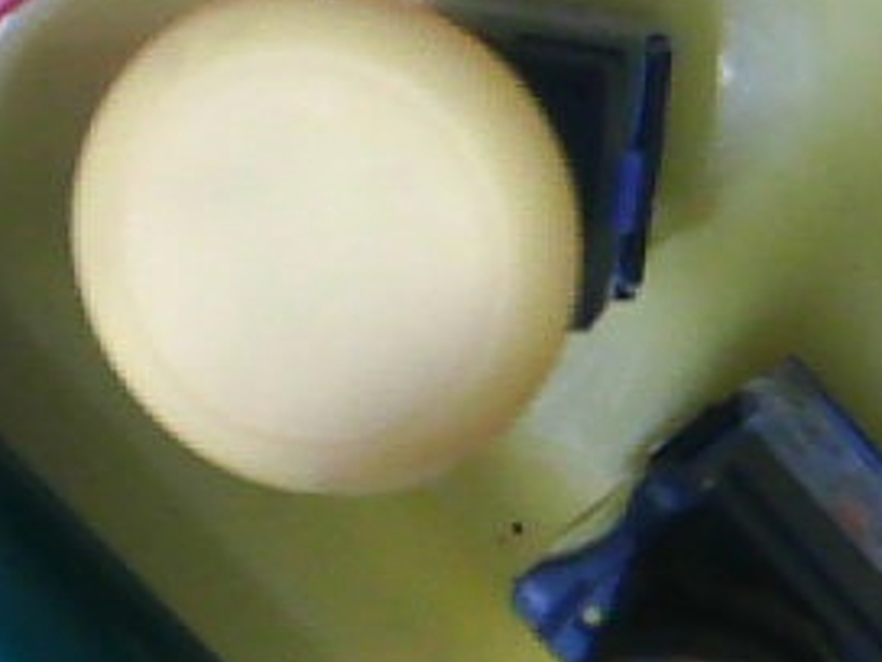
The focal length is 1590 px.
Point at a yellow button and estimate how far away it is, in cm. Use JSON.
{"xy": [329, 254], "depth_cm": 11.9}
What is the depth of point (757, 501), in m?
0.154
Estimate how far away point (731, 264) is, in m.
0.193
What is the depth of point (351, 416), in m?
0.122
